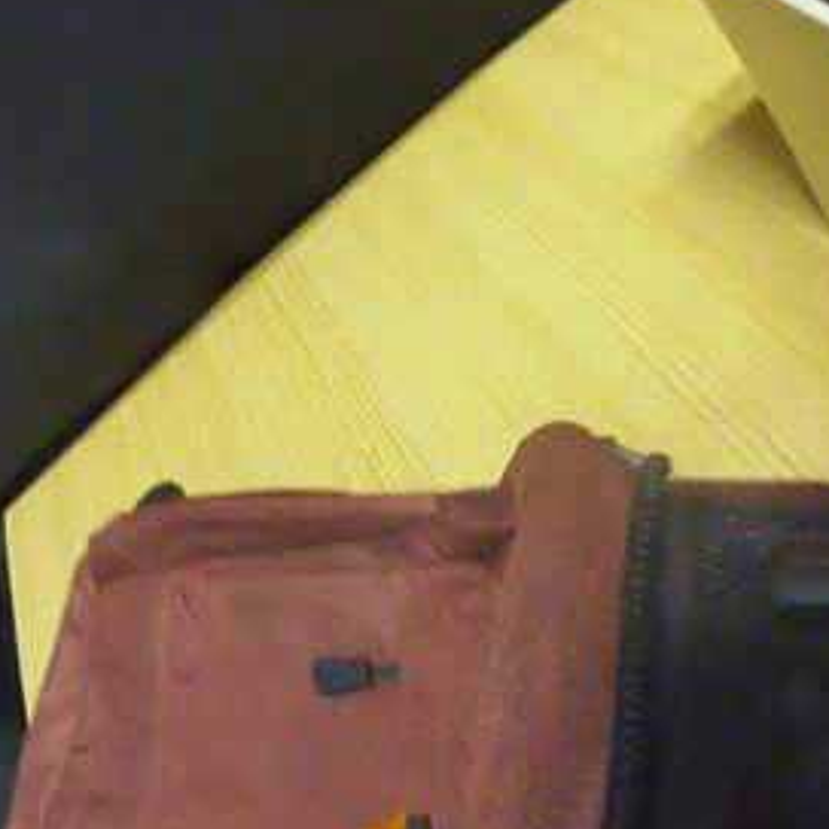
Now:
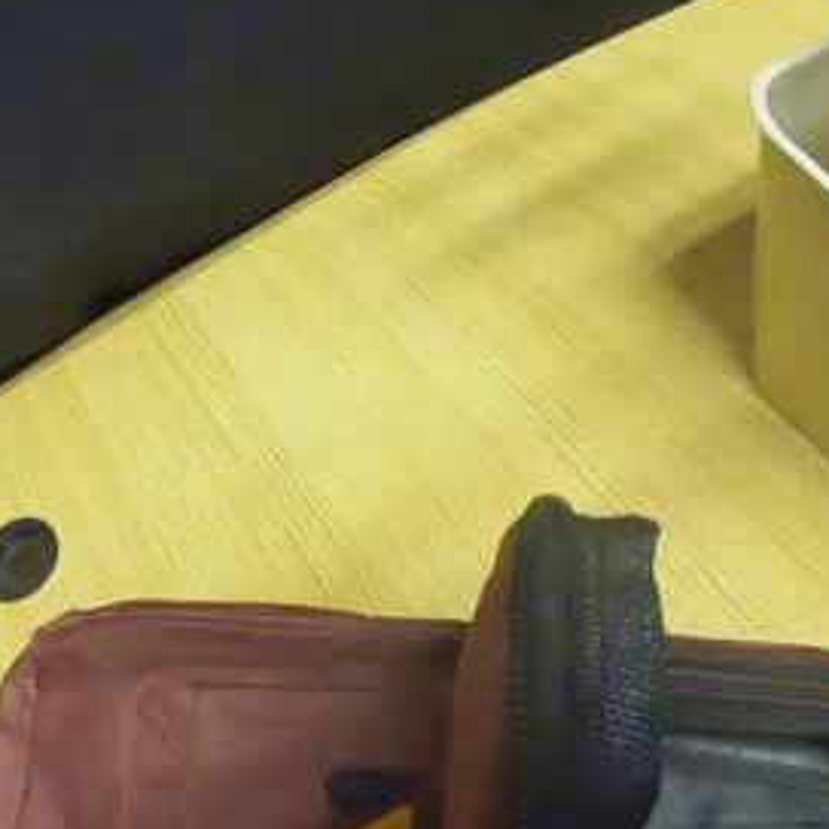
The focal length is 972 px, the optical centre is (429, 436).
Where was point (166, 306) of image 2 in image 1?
[281, 267]
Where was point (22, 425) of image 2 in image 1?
[164, 399]
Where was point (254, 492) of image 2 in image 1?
[348, 426]
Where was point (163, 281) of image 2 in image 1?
[279, 245]
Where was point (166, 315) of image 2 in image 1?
[282, 275]
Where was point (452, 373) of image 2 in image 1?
[526, 278]
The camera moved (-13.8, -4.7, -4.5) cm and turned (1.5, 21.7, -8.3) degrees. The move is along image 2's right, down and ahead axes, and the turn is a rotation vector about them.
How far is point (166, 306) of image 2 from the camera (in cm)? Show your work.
Same point in image 1: (281, 267)
Lens distortion: too large to triangulate
Depth by eye ≈ 60.4 cm
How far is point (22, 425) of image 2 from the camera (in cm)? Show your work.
Same point in image 1: (164, 399)
Lens distortion: too large to triangulate
Depth by eye ≈ 57.5 cm
